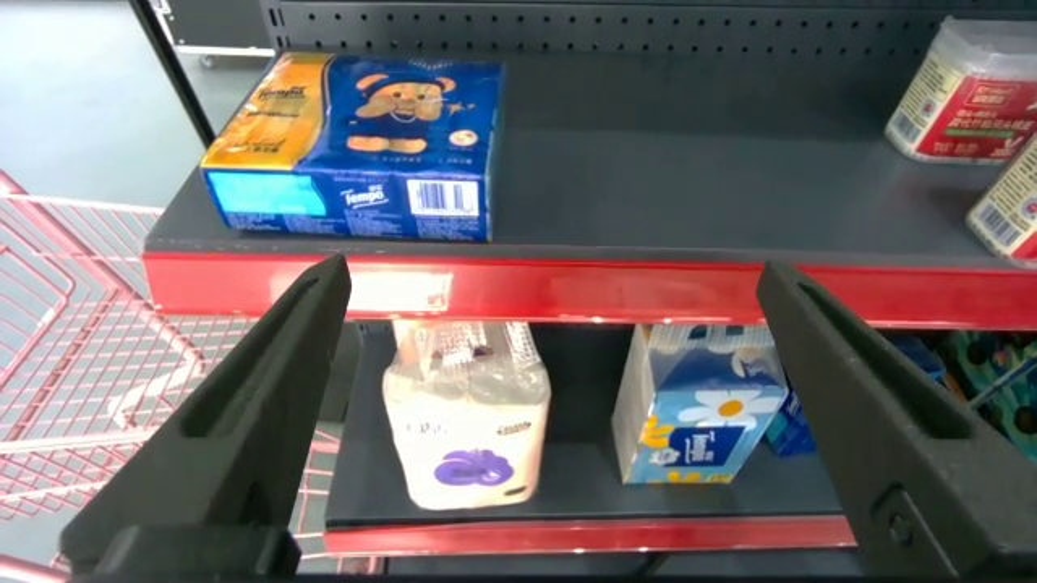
Q: camera to the red edge strip seen at <671, 535> distance pls
No need to be exact.
A: 68cm
Q: camera to the tissue box seen at <350, 153> distance pls
No need to be exact.
A: 31cm
Q: the tissue box seen at <350, 153> how wide
No need to be exact.
A: 17cm
